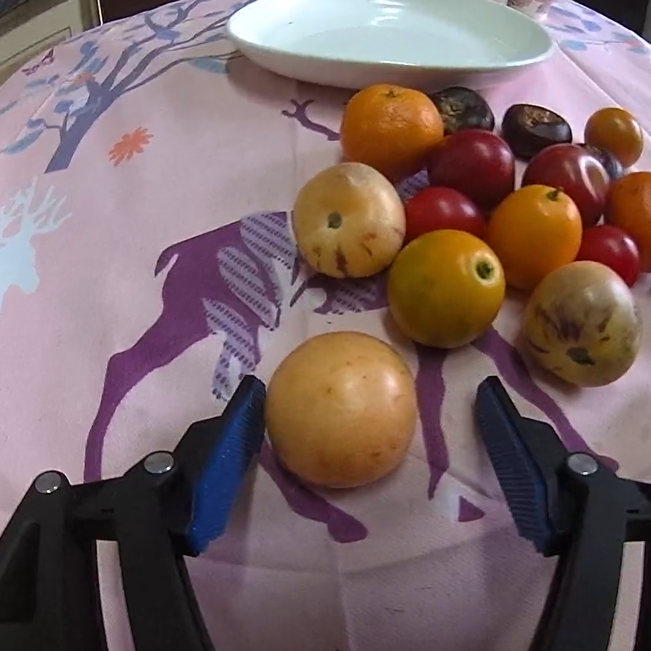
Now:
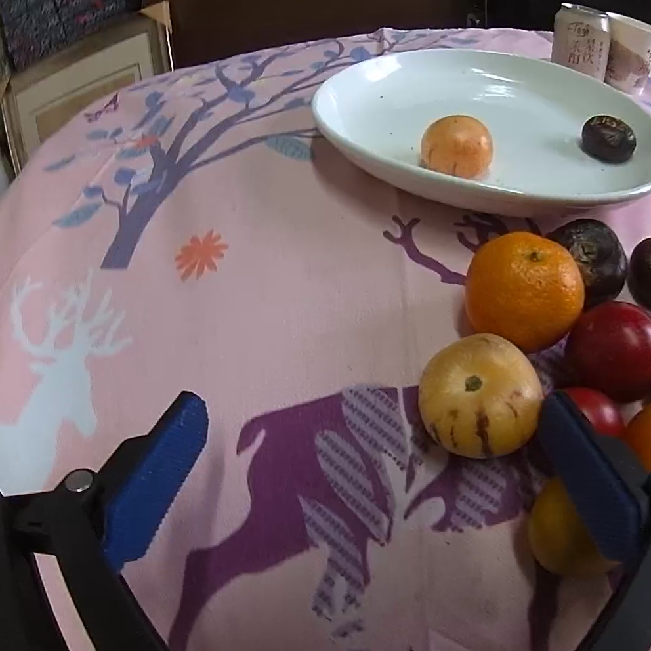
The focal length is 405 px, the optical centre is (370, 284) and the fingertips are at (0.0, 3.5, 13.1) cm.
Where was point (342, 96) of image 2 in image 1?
[253, 18]
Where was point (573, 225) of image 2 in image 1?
[444, 91]
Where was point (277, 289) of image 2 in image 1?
[192, 158]
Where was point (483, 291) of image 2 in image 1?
[351, 124]
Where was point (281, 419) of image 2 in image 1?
[190, 244]
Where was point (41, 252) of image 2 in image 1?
out of view
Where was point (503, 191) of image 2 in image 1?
[380, 64]
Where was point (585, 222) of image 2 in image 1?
[454, 89]
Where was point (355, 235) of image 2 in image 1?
[258, 116]
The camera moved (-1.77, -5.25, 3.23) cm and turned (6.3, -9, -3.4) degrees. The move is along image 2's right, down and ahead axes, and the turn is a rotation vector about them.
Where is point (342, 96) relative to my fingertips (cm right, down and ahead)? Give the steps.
Same point in image 1: (253, 18)
Lens distortion: too large to triangulate
Depth by eye ≈ 27.9 cm
Right of the camera ≈ -2.1 cm
Down from the camera ≈ -14.1 cm
From the fingertips = (right, down, depth) - fingertips = (-2.1, -14.1, 27.9) - (0.0, 3.5, 13.1) = (-2.1, -17.6, 14.8) cm
Is that point where the fingertips would close? no
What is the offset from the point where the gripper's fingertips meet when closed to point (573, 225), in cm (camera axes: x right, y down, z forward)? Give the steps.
Same point in image 1: (444, 91)
Lens distortion: too large to triangulate
Depth by eye ≈ 17.1 cm
Right of the camera ≈ 9.5 cm
Down from the camera ≈ -2.8 cm
From the fingertips = (right, down, depth) - fingertips = (9.5, -2.8, 17.1) - (0.0, 3.5, 13.1) = (9.5, -6.3, 4.0) cm
Is that point where the fingertips would close? no
